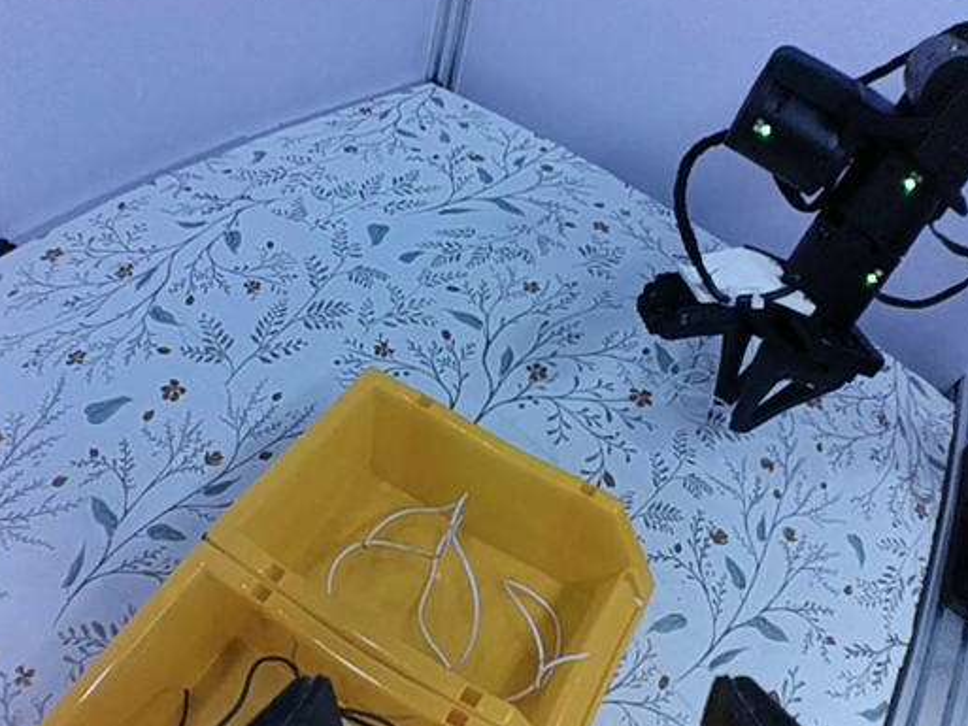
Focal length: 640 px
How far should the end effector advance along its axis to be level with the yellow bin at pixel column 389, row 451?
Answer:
8.7 inches more.
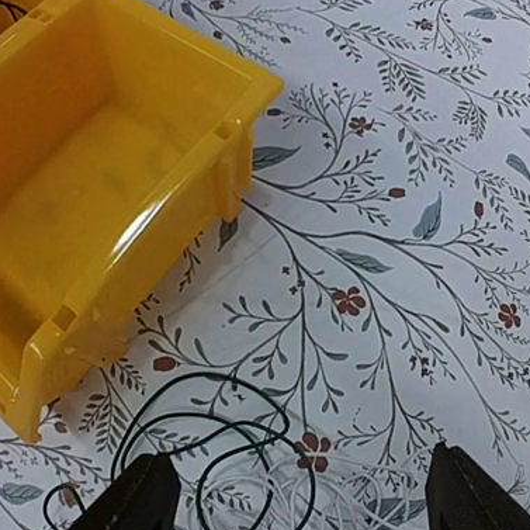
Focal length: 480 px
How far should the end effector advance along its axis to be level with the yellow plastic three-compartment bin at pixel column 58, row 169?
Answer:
6.8 inches more.
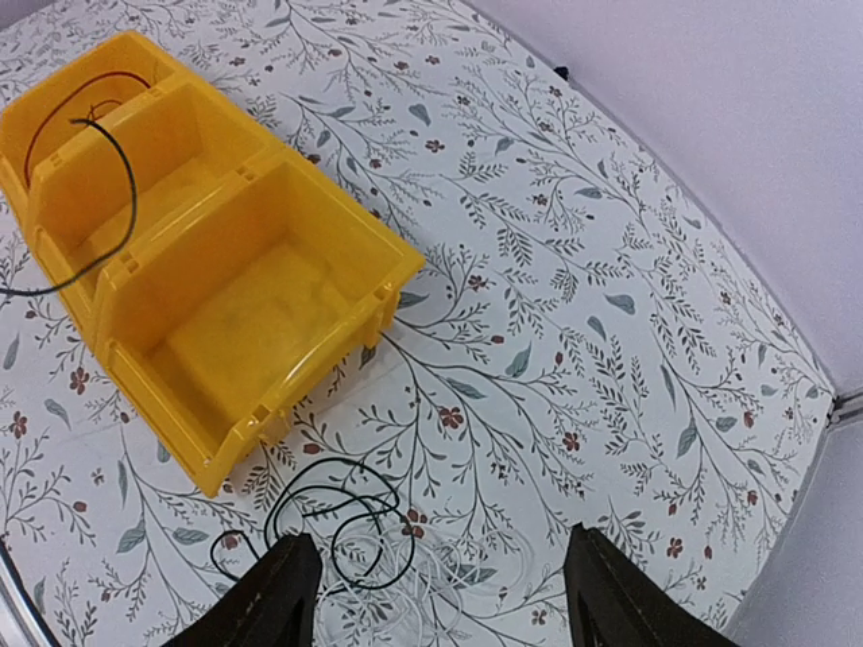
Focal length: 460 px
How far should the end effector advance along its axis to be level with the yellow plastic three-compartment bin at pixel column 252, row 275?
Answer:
9.1 inches more.
